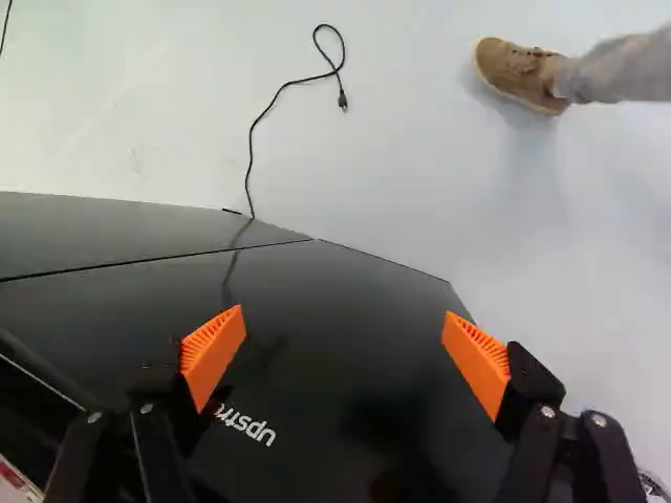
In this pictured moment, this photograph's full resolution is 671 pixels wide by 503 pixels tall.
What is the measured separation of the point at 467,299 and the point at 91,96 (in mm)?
1799

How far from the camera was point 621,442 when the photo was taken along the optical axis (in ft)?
0.29

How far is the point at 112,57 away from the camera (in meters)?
1.04

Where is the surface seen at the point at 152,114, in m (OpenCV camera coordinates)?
(-0.792, -0.622, 1.021)

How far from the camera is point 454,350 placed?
166 millimetres

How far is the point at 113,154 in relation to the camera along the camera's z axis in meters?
1.10

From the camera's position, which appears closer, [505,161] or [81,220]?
[81,220]

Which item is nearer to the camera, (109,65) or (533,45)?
(533,45)

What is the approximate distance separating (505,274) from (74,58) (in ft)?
6.73

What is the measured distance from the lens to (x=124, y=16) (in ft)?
3.30

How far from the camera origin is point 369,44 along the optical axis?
2.545 ft

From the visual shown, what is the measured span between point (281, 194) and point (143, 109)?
73.7cm

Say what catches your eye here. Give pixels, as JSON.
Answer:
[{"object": "black cord", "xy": [251, 158]}]

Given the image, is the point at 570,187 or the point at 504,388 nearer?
the point at 504,388

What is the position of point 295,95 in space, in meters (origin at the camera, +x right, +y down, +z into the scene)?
(-0.167, -0.582, 0.858)

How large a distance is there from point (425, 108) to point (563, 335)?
2.612 feet

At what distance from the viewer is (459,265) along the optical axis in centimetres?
78.1

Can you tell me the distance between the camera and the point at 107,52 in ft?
3.44
